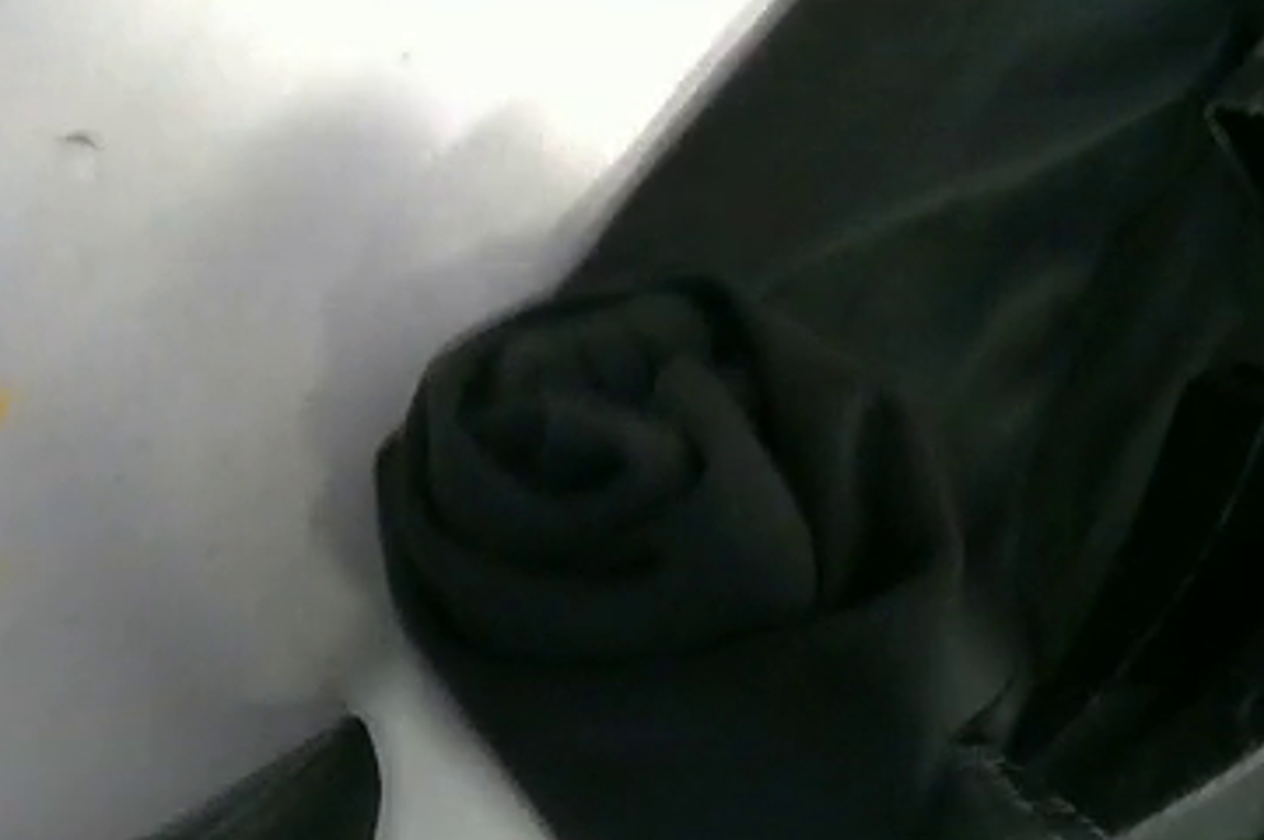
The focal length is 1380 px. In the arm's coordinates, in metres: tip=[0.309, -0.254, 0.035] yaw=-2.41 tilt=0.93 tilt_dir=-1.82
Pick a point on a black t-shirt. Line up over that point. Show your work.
Black t-shirt: at (642, 512)
Spot straight below the gripper: (651, 770)
Offset right in the image ≈ 0.001 m
Offset up in the image ≈ 0.029 m
Image right, in the arm's axes = (cos(yaw), sin(yaw)) = (cos(-2.41), sin(-2.41)) = (-0.744, -0.668)
Image up, in the arm's axes = (-sin(yaw), cos(yaw)) = (0.668, -0.744)
Move = offset right × image right + offset up × image up = 0.001 × (-0.744, -0.668) + 0.029 × (0.668, -0.744) = (0.019, -0.022) m
Target = tip + move = (0.309, -0.254) + (0.019, -0.022) = (0.328, -0.276) m
Distance to move = √(0.019² + (-0.022)²) = 0.029 m
Lined up to begin with (within 0.02 m)? 0.029 ≥ 0.02, so no
